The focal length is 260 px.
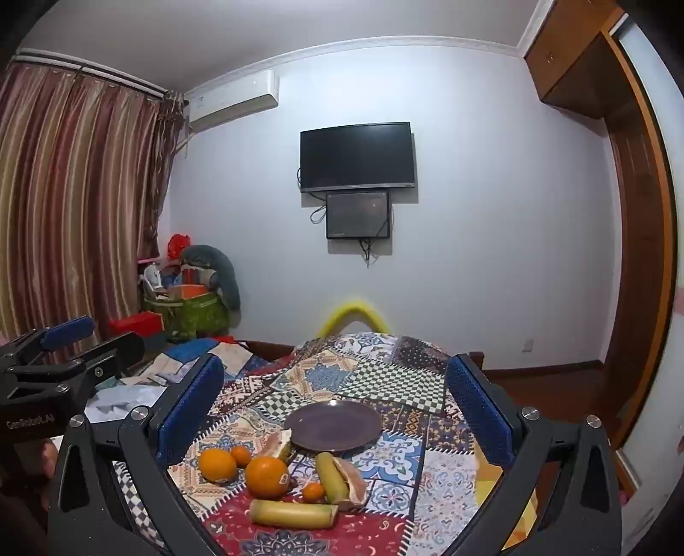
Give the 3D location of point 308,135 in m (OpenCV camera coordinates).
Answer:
(-0.169, -0.975, 1.551)

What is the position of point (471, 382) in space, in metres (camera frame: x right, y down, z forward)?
(0.054, 0.039, 0.090)

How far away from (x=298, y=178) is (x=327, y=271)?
0.67 meters

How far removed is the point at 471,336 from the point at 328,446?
146.4 centimetres

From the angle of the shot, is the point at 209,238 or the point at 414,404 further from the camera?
the point at 209,238

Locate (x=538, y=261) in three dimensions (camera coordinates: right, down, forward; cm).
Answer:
(134.2, -14.2, 135.4)

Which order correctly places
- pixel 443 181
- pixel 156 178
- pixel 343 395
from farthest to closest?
pixel 156 178, pixel 443 181, pixel 343 395

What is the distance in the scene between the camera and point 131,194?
1531 millimetres

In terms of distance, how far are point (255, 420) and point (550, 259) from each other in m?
1.86

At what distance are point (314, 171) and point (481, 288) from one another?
1293mm

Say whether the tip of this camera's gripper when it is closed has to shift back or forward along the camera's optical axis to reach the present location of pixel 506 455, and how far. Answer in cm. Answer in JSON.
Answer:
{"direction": "back", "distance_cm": 7.2}

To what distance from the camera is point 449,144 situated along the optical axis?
4.588 feet

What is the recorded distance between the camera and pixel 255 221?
1.81 meters

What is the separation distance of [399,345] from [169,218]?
2236 mm

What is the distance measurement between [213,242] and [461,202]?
1812mm

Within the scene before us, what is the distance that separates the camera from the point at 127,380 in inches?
30.61

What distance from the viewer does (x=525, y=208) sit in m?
1.33

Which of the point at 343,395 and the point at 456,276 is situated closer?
the point at 343,395

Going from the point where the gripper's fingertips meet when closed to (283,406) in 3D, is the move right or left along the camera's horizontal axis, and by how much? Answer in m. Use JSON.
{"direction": "left", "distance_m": 0.117}

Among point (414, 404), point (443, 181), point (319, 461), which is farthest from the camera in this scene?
point (443, 181)

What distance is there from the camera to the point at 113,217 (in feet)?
4.54

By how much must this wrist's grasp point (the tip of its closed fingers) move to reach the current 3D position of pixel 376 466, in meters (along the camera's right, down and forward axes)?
(0.068, 0.264, 0.226)

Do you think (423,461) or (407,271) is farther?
(407,271)

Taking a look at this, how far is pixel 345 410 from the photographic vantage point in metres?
0.53

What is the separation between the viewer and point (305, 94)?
157.4 centimetres

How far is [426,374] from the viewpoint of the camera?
0.69 meters

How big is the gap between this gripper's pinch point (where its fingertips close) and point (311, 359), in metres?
0.66
